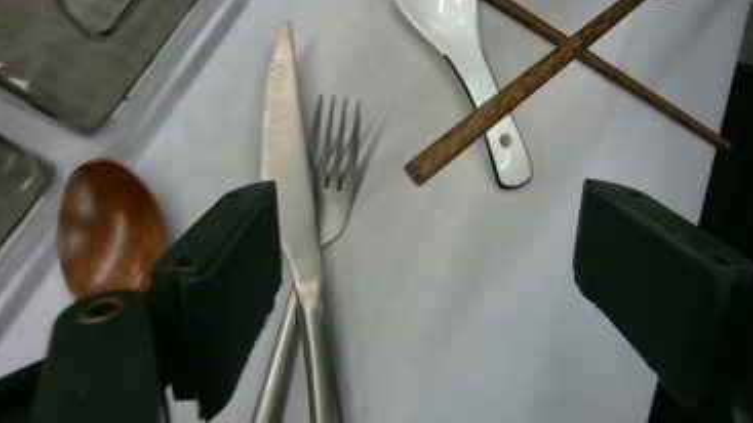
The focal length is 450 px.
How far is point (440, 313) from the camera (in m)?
0.182
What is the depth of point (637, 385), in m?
0.174
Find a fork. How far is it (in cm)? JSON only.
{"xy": [331, 150], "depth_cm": 20.4}
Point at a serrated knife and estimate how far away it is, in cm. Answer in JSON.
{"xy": [284, 159], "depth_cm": 18.7}
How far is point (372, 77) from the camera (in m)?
0.218
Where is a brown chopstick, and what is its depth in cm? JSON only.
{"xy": [497, 1], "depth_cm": 22.9}
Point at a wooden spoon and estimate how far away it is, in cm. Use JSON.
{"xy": [111, 222], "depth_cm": 17.3}
